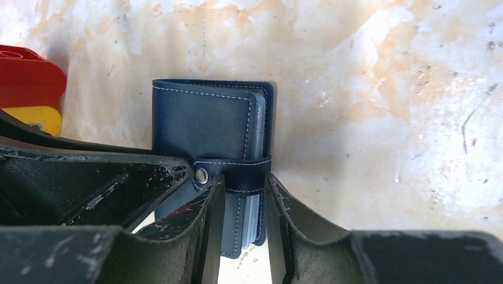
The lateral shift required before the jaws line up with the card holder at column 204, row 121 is 22 mm to the left.
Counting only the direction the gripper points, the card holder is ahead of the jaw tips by 22 mm.
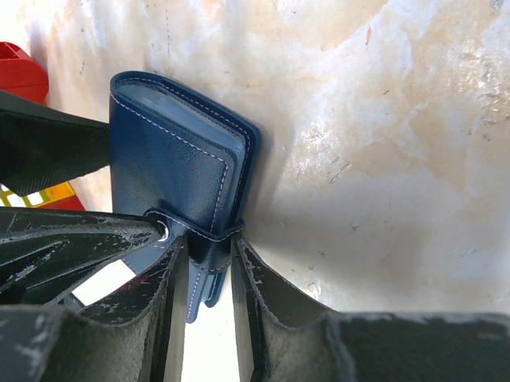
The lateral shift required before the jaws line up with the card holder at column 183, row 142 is 10 mm to the left.
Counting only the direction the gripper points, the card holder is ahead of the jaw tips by 18 mm.
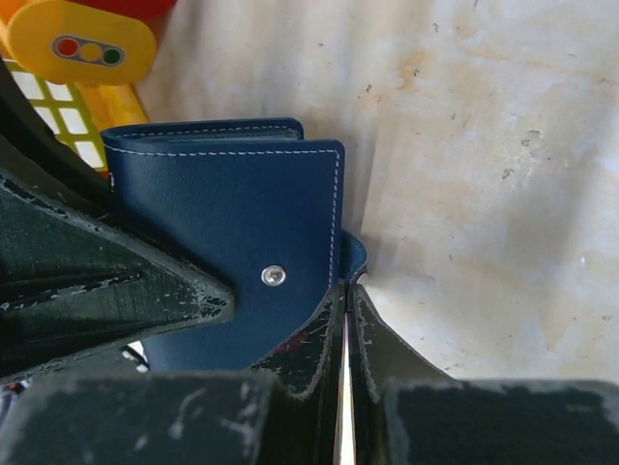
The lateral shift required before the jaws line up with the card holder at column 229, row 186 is 40 mm to the left.
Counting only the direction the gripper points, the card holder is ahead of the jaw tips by 23 mm.
